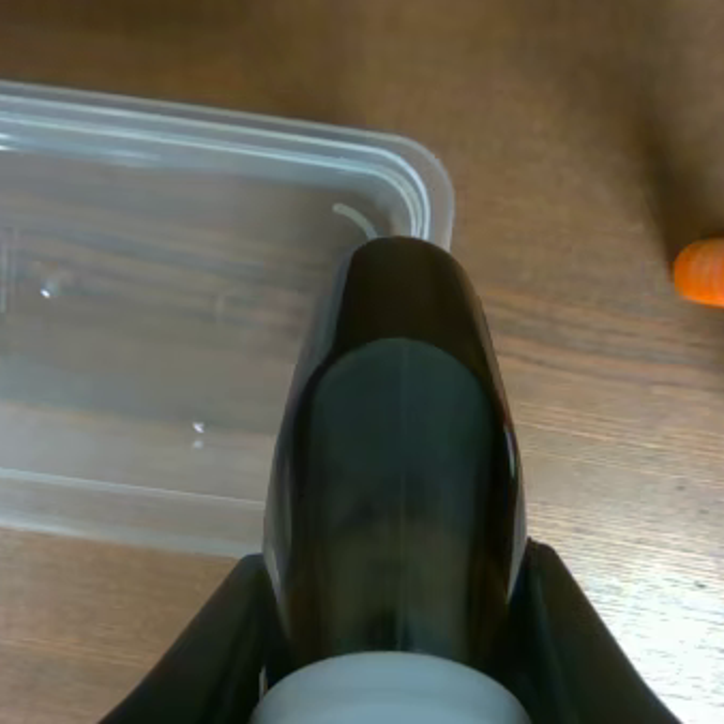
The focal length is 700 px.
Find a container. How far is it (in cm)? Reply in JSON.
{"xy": [7, 266], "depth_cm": 30.4}
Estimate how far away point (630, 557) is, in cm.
31.3
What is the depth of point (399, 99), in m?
0.292
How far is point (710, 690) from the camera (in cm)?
32.0
